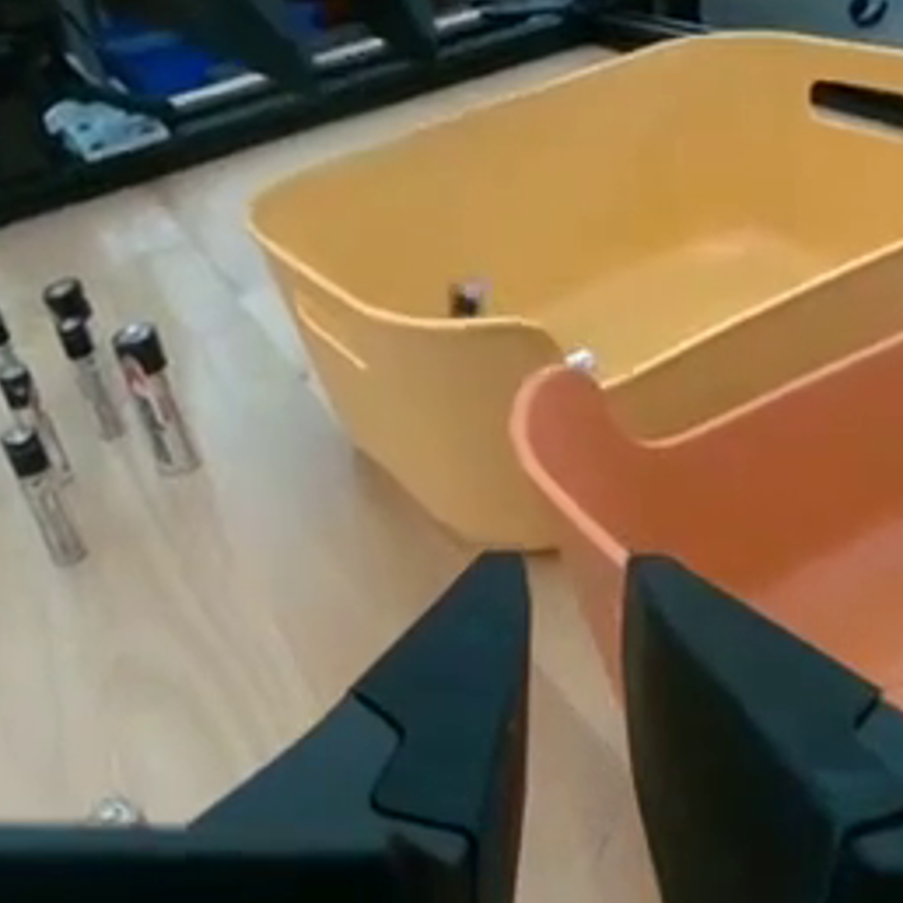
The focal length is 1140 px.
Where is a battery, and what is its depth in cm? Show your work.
Pixel: (141, 358)
Edge pixels: (131, 323), (177, 474)
Size in the image = sqrt((177 - 131)^2 + (474 - 323)^2) = 158 px
Real size: about 5.2 cm
Depth = focal length * real size / size in the image = 1140 * 5.2 / 158 = 37.5 cm
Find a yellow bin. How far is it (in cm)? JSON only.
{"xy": [701, 229], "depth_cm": 42.5}
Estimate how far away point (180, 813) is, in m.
0.245
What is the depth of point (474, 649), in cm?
8.2
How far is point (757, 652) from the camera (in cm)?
8.2
